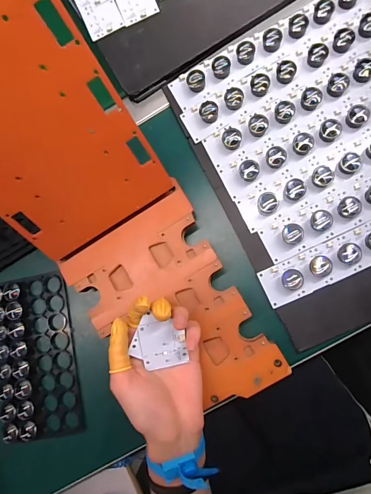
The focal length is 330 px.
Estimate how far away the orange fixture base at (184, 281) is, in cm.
37.6
